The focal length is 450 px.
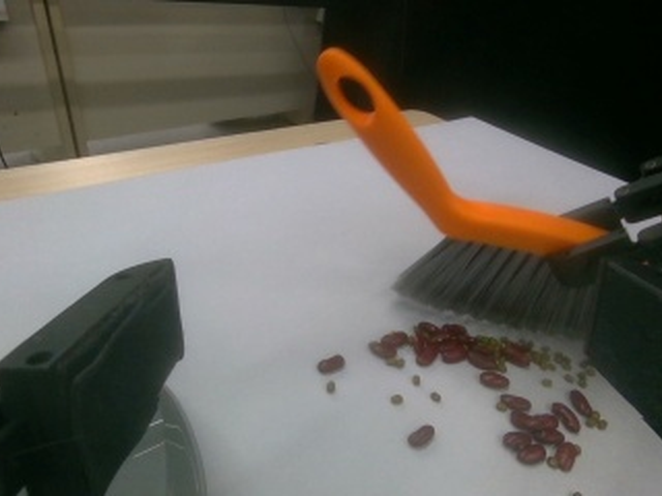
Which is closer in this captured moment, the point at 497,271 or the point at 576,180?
the point at 497,271

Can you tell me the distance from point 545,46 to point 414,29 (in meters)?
0.505

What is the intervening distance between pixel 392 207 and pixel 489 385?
19.5cm

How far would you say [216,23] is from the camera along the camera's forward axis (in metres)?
1.428

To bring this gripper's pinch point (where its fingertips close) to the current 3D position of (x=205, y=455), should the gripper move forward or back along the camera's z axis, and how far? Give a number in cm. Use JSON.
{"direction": "forward", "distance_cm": 8.4}

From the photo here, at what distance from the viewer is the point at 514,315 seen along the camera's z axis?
11.16 inches

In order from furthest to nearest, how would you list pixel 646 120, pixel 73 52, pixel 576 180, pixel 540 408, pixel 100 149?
pixel 100 149, pixel 73 52, pixel 646 120, pixel 576 180, pixel 540 408

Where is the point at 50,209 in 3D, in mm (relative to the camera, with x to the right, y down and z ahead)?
(-208, -28, 335)

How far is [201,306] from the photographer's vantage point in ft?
0.894

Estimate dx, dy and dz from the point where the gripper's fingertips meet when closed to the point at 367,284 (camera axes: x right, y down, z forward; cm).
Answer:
(1.3, 1.7, 19.6)

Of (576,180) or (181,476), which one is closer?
(181,476)

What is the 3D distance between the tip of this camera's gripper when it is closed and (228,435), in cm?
13.5

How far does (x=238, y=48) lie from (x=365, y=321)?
1.463 m

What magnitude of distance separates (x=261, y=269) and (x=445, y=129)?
397 millimetres

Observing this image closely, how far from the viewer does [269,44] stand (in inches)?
61.53

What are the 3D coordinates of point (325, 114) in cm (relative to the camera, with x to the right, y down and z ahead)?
(-1.8, -48.9, 164.7)

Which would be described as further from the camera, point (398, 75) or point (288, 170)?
point (398, 75)

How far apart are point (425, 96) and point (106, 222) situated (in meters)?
1.246

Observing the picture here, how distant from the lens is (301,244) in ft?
1.112

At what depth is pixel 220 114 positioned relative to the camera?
1601 mm

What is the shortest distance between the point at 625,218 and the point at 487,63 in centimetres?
105.6

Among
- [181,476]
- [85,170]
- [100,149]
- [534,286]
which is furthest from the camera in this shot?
[100,149]

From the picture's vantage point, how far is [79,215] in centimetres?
33.3

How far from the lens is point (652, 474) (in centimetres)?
21.4

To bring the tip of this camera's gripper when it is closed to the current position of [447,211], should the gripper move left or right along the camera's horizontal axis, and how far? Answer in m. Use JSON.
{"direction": "right", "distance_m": 0.050}

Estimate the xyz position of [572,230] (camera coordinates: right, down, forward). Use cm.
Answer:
(12.7, -0.9, 23.3)

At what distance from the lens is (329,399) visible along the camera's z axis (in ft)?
0.751
